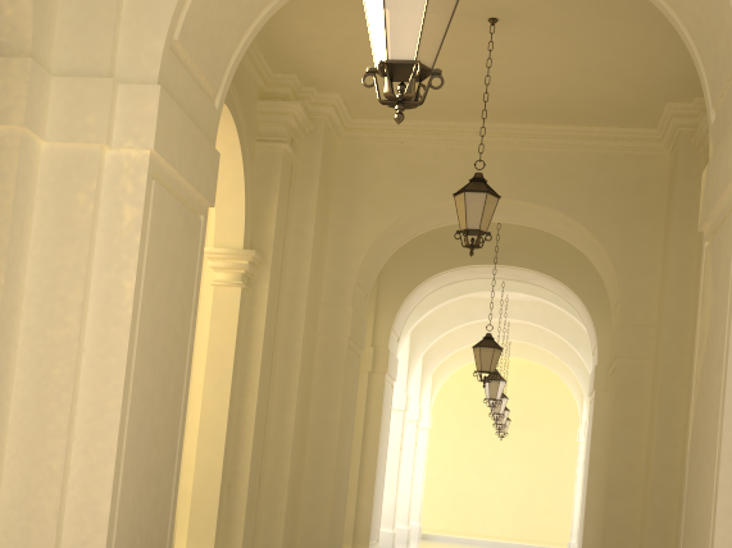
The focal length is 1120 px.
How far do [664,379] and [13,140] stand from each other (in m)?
9.27

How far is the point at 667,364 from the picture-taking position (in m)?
13.9

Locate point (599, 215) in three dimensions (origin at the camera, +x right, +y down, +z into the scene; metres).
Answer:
(3.09, -0.75, 15.41)

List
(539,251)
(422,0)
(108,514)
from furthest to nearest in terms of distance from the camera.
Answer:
(539,251) > (108,514) > (422,0)

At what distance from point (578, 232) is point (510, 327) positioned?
17.0 m

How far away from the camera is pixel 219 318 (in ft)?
44.7

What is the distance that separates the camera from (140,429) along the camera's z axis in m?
7.34

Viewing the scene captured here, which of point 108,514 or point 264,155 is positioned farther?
point 264,155

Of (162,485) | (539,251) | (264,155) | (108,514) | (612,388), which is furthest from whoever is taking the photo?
(539,251)

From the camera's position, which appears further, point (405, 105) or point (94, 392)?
point (94, 392)

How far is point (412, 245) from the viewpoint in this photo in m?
20.3

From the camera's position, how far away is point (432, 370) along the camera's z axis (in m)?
32.8

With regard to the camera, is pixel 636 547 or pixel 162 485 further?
pixel 636 547

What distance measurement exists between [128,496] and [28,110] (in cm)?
253

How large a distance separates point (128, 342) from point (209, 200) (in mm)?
1805

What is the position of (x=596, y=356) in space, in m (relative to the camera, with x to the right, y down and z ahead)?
(3.98, 1.45, 19.74)

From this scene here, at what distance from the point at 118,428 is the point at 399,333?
47.0ft

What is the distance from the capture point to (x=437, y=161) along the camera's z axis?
15859 mm

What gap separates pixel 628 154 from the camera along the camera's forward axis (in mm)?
15516

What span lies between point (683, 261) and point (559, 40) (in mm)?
3278

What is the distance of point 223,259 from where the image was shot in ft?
44.9

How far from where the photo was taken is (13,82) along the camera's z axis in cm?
701

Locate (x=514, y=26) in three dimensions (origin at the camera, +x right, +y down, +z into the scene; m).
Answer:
(1.57, -2.61, 12.50)
